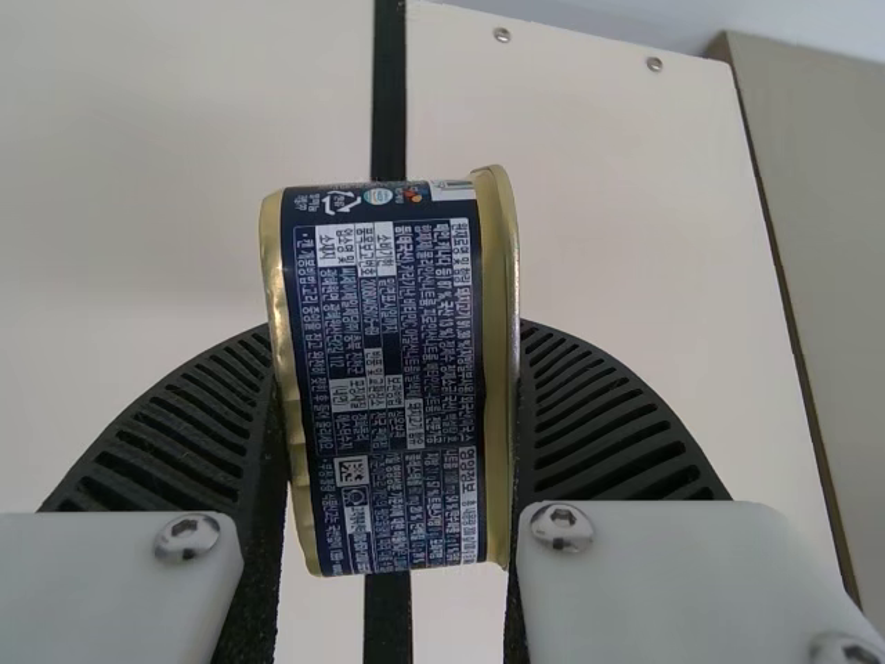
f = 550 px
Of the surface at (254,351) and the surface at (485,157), the surface at (485,157) is lower.
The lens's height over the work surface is 32.7 centimetres.
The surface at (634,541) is 27.1 centimetres above the work surface.
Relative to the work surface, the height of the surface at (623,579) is 27.4 centimetres.
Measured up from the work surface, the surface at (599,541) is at 27.0 centimetres.
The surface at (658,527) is 27.1 centimetres above the work surface.
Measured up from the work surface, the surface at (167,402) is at 22.6 centimetres.
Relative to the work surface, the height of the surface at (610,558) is 27.2 centimetres.
